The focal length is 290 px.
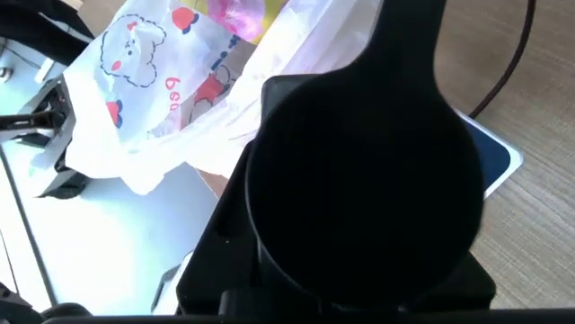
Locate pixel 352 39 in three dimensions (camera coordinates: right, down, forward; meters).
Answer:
(0.063, -0.120, 0.289)

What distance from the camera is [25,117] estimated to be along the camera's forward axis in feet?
4.36

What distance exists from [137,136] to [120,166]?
0.339ft

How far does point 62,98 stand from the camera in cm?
137.9

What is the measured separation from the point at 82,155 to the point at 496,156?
1.094 ft

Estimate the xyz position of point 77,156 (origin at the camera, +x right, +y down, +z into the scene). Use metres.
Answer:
(-0.180, -0.005, 0.249)

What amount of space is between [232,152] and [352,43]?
0.17 meters

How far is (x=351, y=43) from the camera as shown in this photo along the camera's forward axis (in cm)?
29.2

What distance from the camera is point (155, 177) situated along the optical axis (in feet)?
0.86

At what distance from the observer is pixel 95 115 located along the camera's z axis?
26.8 cm

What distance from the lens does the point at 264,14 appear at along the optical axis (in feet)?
0.78

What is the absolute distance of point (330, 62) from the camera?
286mm

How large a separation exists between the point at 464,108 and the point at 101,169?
30.8 cm

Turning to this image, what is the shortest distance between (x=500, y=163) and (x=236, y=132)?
221 mm

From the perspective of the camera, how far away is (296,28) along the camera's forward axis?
24.0 cm

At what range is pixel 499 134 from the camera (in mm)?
230

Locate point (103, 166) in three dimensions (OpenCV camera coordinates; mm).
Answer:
(-153, 4, 242)

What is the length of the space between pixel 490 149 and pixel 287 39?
179 millimetres
